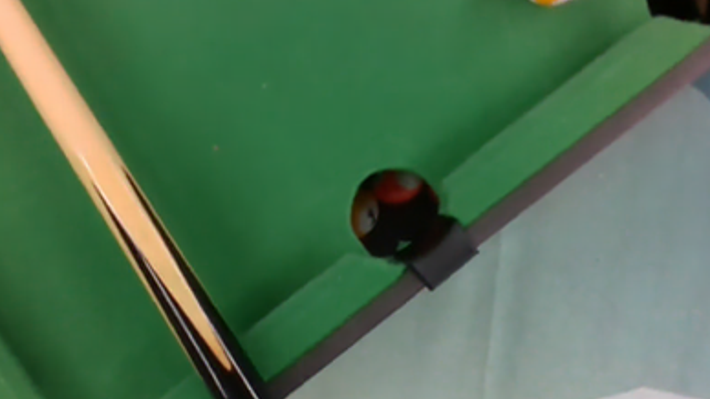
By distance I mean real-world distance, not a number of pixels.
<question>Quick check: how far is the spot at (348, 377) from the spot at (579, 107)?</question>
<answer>About 15.4 cm.</answer>
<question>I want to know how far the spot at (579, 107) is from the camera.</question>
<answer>About 31.5 cm.</answer>
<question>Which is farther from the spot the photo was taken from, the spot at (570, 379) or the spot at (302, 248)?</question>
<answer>The spot at (570, 379).</answer>
